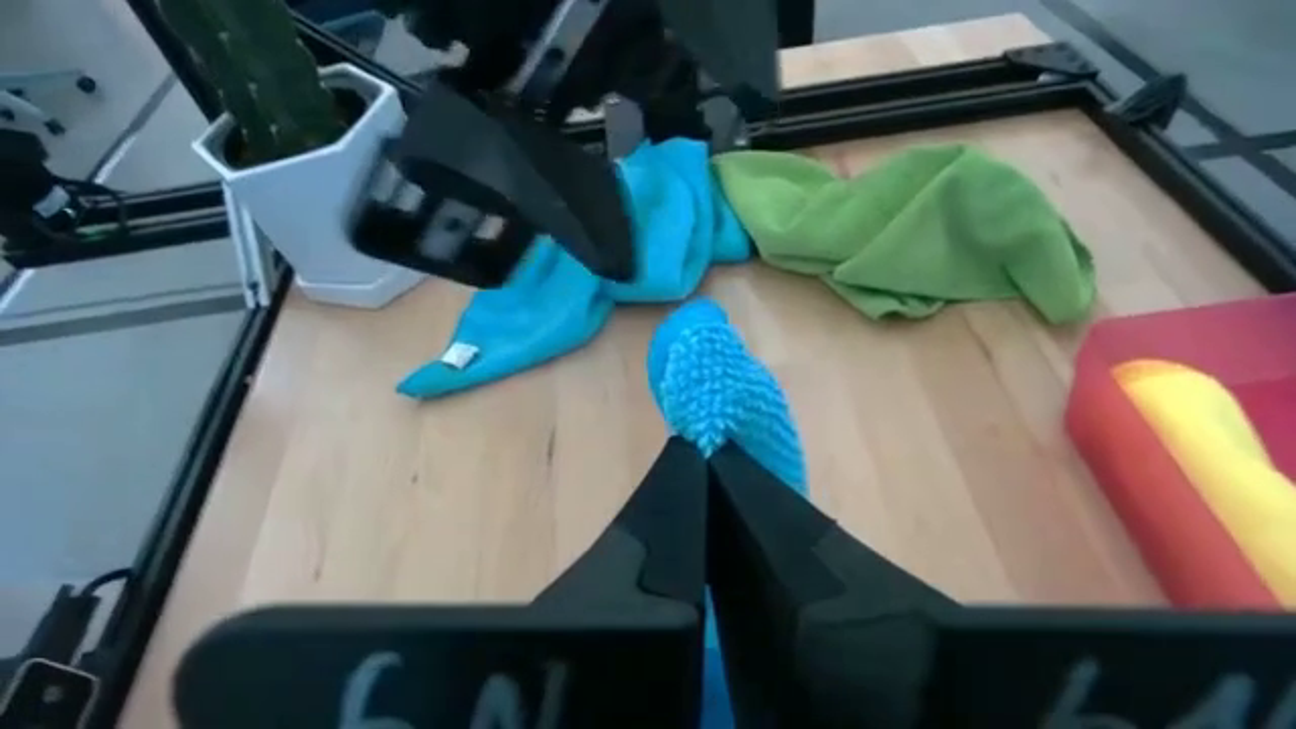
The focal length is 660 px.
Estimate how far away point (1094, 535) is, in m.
0.344
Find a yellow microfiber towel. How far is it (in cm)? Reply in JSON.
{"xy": [1189, 408], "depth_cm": 31.9}
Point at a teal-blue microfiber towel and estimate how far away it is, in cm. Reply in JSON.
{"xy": [529, 320], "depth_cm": 48.8}
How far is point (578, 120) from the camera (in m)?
0.636
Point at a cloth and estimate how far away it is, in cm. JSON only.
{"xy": [924, 233], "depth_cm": 43.4}
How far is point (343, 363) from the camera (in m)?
0.506
